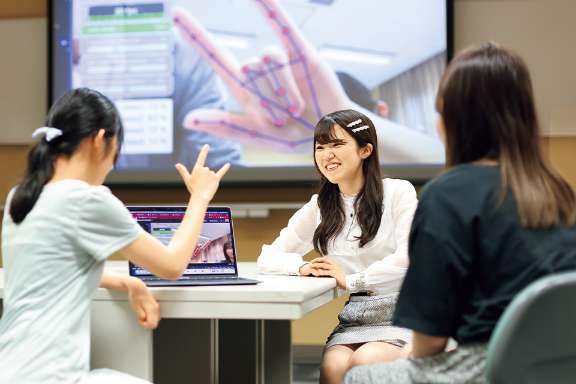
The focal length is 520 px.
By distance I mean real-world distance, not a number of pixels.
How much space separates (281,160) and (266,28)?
0.82m

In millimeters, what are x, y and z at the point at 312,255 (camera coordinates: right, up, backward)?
(149, -392, -3209)

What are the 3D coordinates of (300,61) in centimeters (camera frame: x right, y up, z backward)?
(8, 80, -322)

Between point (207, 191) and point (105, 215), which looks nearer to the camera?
point (105, 215)

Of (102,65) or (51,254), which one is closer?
(51,254)

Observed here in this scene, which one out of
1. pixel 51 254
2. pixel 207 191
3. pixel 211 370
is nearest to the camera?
pixel 51 254

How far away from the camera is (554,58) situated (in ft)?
10.0

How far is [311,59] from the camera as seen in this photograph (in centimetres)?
320

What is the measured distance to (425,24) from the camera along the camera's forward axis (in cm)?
308

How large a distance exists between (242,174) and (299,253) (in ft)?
4.55

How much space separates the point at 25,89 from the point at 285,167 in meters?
1.86

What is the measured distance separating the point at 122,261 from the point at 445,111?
1.67 metres

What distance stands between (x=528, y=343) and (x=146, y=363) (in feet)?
2.69

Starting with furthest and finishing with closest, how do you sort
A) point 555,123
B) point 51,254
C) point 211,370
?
point 555,123, point 211,370, point 51,254

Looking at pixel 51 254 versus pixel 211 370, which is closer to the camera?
pixel 51 254

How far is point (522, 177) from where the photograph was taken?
35.2 inches

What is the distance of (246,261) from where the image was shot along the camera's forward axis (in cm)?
330

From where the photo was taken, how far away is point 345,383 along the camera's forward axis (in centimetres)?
103

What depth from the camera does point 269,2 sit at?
3.24 metres

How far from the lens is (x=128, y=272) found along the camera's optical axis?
163 centimetres

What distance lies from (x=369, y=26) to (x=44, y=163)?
2.47 meters

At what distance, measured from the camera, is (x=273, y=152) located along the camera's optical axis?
3.24 metres

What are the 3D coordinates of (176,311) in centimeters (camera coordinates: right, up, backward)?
(-26, -27, -120)
